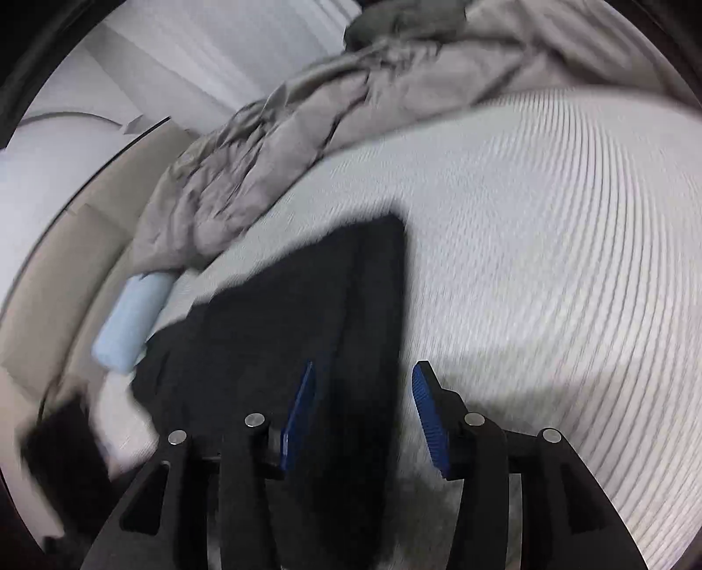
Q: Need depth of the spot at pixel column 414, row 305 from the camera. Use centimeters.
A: The spot at pixel column 414, row 305 sits about 20.8cm away.
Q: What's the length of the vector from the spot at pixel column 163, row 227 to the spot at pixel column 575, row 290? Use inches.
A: Around 43.0in, point to point.
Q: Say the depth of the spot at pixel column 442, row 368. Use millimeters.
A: It's 165mm away.
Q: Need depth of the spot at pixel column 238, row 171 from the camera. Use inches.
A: Looks like 27.0in.
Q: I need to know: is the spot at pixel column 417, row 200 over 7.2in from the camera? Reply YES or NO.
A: YES
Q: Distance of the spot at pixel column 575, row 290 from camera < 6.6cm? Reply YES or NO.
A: NO
